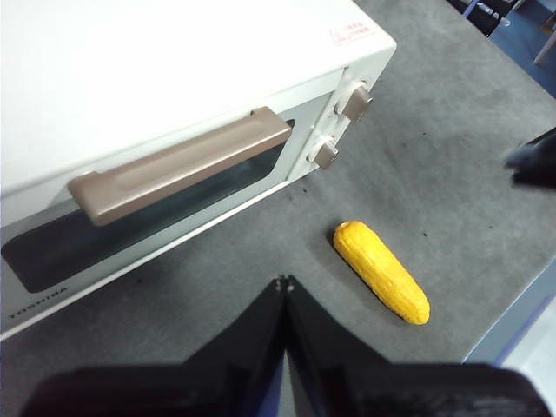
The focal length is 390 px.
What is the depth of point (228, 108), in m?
0.247
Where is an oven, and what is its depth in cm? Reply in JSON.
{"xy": [174, 70], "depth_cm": 24.8}
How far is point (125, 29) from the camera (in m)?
0.255
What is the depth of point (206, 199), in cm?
34.9
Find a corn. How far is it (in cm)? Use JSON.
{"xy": [381, 271], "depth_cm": 42.9}
